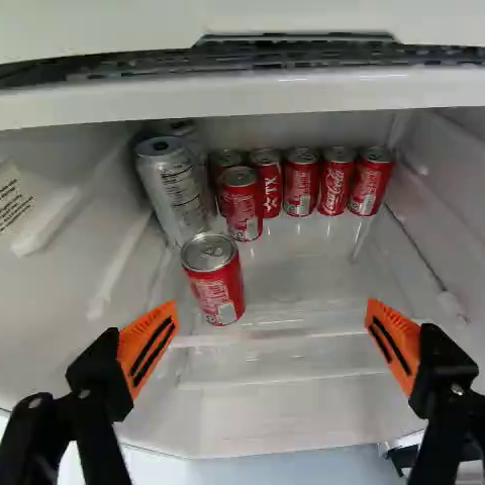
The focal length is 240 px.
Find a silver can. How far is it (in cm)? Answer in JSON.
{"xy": [165, 161], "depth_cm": 26.0}
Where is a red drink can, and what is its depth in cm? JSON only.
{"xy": [337, 167], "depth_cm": 35.9}
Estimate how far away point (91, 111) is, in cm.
11.4
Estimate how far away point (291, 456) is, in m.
0.511
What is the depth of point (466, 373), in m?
0.111
